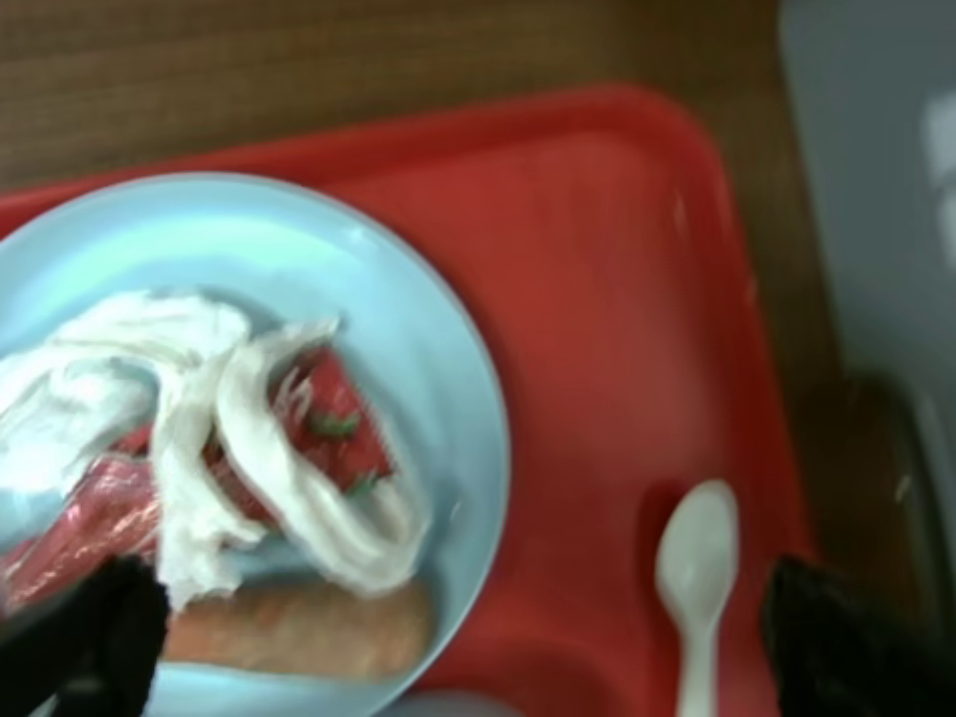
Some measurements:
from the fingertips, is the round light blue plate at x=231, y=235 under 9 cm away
nope
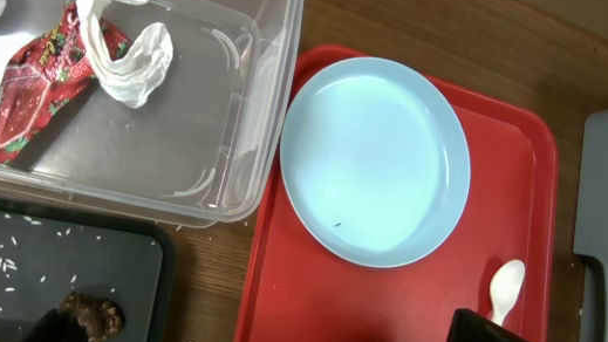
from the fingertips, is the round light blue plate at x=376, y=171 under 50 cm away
yep
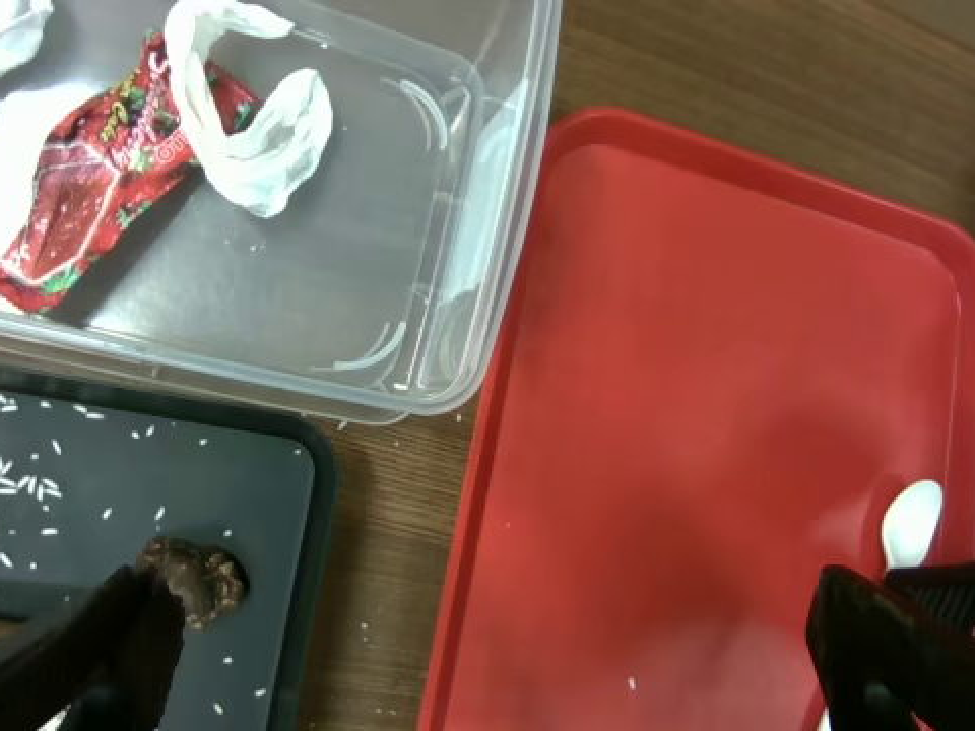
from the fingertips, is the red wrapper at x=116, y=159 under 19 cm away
nope
